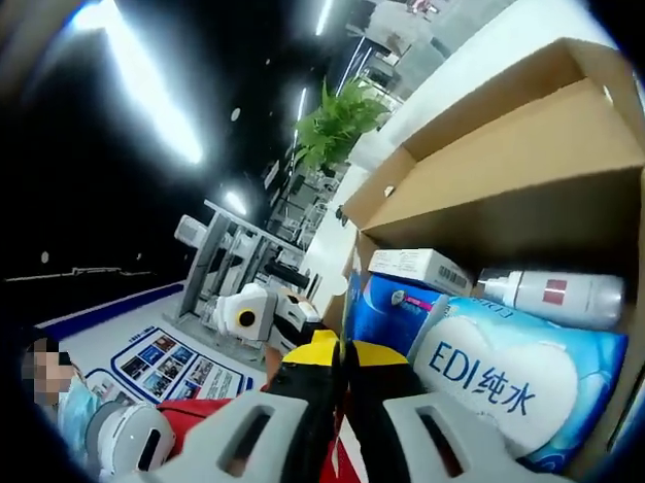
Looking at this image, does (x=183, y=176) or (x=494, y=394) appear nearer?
(x=494, y=394)

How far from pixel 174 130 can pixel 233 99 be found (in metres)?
1.218

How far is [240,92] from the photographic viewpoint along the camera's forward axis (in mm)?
2461

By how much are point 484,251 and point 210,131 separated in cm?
327.2

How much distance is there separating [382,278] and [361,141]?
1.757 feet

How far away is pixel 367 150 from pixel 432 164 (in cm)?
46.8

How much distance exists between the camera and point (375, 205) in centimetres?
28.2

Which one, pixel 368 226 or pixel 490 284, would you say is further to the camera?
pixel 368 226

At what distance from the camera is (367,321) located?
0.211 meters

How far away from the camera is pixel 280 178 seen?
5.167 m

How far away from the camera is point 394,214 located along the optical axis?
0.668 ft

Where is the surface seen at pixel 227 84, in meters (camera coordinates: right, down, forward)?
(-1.303, -2.074, 2.126)

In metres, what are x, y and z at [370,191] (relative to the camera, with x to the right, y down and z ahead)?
(0.065, -0.069, 0.285)

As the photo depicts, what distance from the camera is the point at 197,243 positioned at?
2109 millimetres

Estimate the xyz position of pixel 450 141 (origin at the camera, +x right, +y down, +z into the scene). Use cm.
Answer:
(16.1, -12.9, 22.1)

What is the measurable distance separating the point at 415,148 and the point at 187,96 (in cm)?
267.7

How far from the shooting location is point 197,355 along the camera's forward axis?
6.179 feet

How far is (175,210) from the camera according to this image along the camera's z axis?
2644 mm

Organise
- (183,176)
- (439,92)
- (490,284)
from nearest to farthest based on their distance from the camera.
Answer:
(490,284) → (439,92) → (183,176)

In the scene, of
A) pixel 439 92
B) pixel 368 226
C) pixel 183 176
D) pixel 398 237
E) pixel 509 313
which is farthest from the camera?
pixel 183 176

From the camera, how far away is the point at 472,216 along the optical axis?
10.9 centimetres

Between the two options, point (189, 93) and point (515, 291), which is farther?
point (189, 93)

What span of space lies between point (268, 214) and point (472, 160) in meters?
5.174
